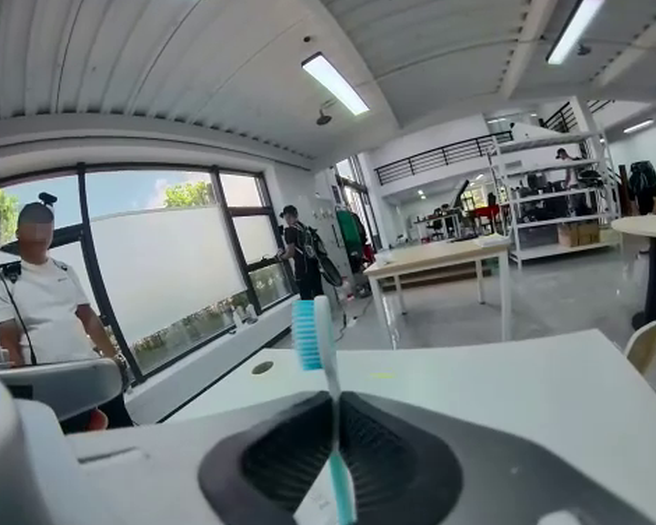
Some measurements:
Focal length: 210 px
- What distance separates the point at x=475, y=271 from the camera?
- Estimated at 276 centimetres.
- Is the point at x=186, y=312 more remote from the camera than the point at x=452, y=321?
- yes
- How far off is the point at x=187, y=190 from whoever took this picture?
- Maybe 240 centimetres.
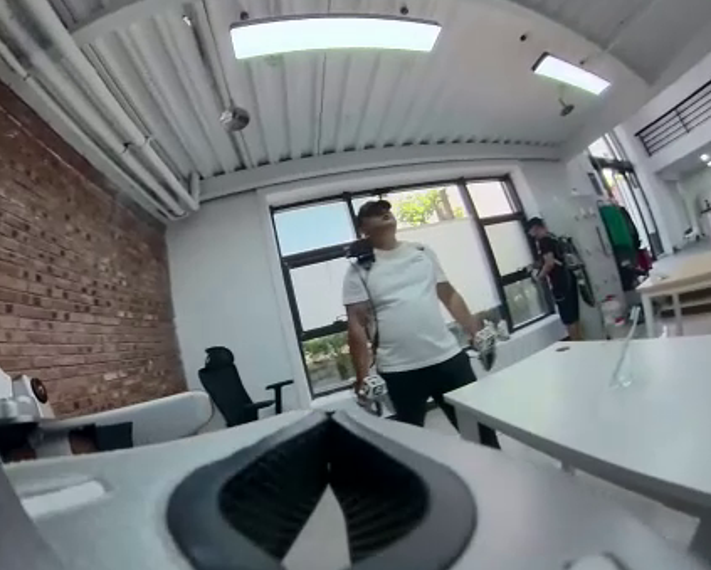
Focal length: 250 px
- What distance separates the point at x=175, y=168 from the camera?
- Estimated at 196 centimetres.
- Is the point at x=483, y=402 more remote from the camera than the point at x=321, y=106?
- no
- How far off is the point at x=479, y=160 from whoever took this picture?
- Maybe 310 centimetres.
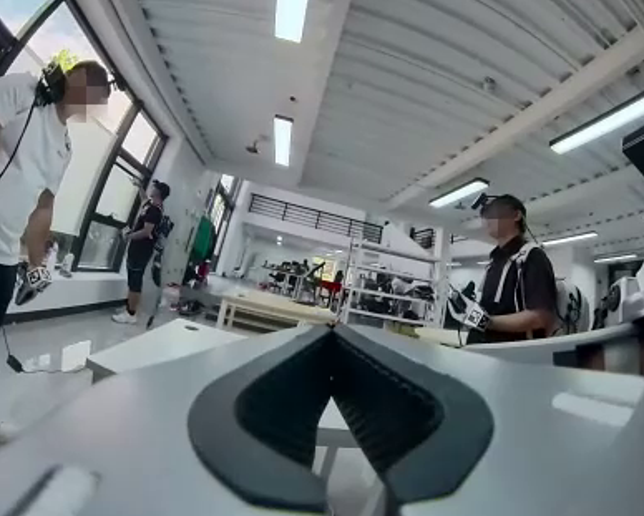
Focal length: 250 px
- What distance separates the point at x=246, y=0 from the camera?
- Estimated at 122 centimetres.
- Is the point at x=150, y=48 more remote from the camera than the point at x=233, y=199?
- no
- How far off is the point at x=301, y=256 from whoever took this picture?
- Maybe 623 centimetres.
